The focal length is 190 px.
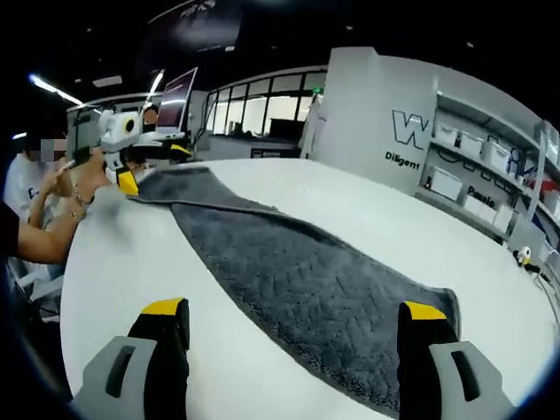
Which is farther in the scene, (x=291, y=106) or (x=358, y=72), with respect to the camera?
(x=291, y=106)

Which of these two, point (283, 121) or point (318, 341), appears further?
point (283, 121)

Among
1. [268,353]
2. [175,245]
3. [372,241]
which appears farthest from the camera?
[372,241]

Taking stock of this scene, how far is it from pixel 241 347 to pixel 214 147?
321.6cm

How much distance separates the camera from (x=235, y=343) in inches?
4.94

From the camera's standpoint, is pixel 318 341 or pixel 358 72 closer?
pixel 318 341

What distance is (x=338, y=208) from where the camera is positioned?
44.9 cm

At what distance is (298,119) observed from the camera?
370.7 centimetres

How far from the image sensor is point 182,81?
514 mm

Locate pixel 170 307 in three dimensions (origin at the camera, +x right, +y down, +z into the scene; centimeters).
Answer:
(-5.8, 5.1, 7.7)

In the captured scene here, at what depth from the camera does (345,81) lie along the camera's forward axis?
225.3 cm

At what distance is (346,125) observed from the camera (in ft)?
8.08

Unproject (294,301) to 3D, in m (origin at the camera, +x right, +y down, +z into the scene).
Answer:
(0.014, 0.092, 0.173)

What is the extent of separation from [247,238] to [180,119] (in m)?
0.53

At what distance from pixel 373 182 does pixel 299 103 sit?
137.54 inches

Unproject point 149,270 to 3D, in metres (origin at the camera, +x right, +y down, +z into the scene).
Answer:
(-0.158, 0.071, 0.177)

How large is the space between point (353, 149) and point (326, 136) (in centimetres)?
45.9

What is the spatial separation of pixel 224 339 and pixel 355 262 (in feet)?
0.65

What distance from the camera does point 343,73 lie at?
2.23m

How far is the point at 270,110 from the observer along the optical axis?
4.20m

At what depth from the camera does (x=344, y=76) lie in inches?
87.96

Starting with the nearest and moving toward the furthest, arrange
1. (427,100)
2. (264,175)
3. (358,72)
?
(264,175) → (427,100) → (358,72)

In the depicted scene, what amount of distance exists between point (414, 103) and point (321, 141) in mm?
1584
